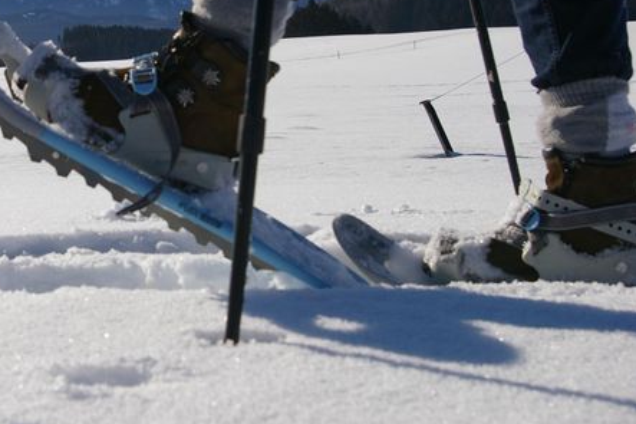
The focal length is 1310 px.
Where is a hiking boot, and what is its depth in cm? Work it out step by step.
Location: (151, 104)
Opposite edges: (16, 89), (240, 112)
Span in pixels = √((240 - 16)² + (112 - 89)²) = 225 px
Actual span ≈ 23.9 cm
Distance = focal length · actual span / span in pixels = 1310 · 23.9 / 225 = 139.2 cm
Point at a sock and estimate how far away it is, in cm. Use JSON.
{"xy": [239, 3], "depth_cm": 134.8}
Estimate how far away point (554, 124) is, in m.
1.342
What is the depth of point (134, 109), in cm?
138.7
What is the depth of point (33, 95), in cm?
144.0
